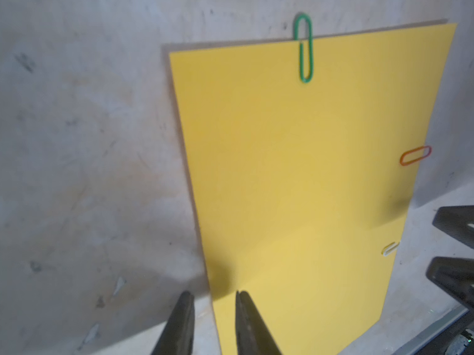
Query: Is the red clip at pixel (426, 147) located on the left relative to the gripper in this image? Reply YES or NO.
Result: NO
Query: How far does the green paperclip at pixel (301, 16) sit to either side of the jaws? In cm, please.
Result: Estimate: 3.2 cm to the right.
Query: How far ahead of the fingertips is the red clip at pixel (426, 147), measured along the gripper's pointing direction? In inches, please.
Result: 2.3 in or so.
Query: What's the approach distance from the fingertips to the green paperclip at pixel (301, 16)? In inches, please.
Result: About 1.0 in along the axis.
